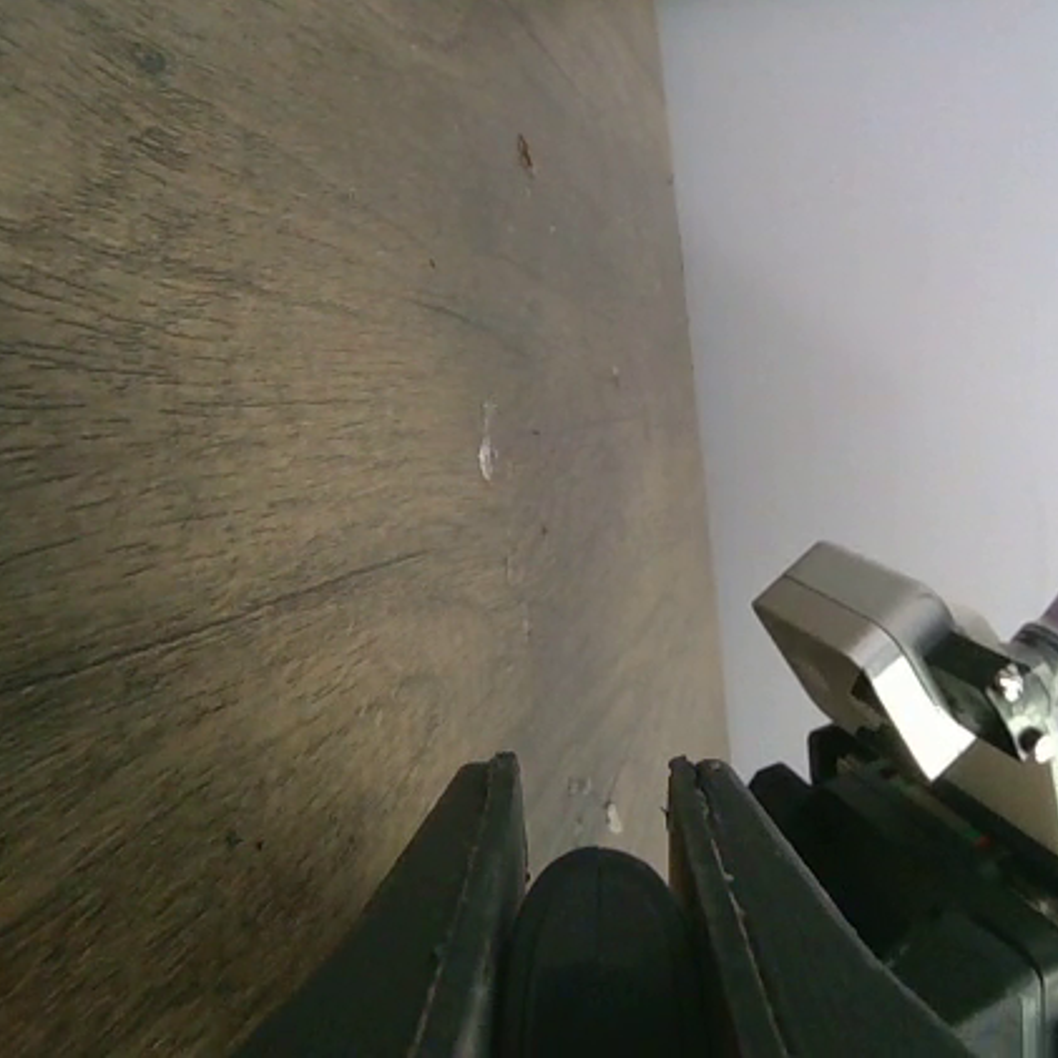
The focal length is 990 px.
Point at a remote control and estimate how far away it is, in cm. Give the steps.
Location: (591, 958)
Endpoints: (506, 952), (689, 952)
Size in pixels = 689 - 506 = 183 px
Physical size ≈ 1.2 cm
Depth = focal length · physical size / size in pixels = 990 · 1.2 / 183 = 6.5 cm
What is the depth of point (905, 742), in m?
0.200
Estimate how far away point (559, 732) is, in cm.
25.0
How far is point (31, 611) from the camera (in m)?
0.082
